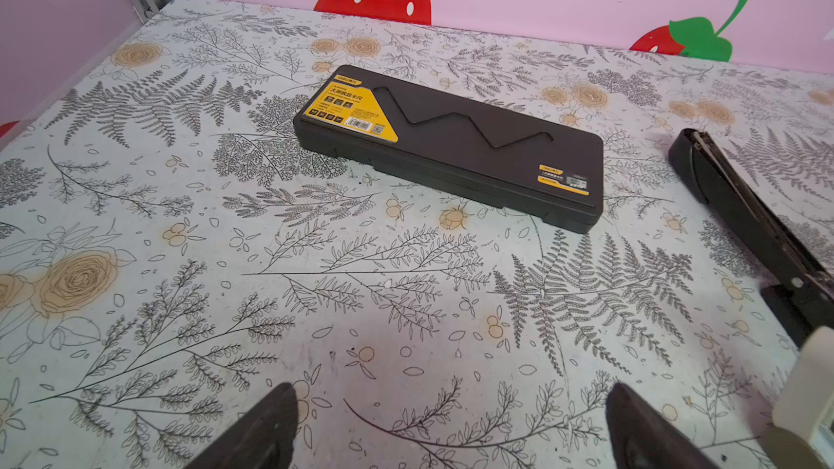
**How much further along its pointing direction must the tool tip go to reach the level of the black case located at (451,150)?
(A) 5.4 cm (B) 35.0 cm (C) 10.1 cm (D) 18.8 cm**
D

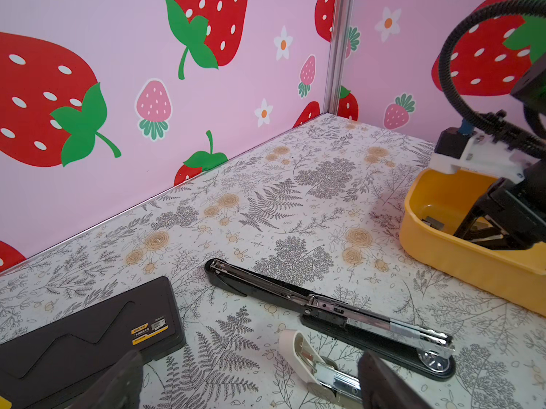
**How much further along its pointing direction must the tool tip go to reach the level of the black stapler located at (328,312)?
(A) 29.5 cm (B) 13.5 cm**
B

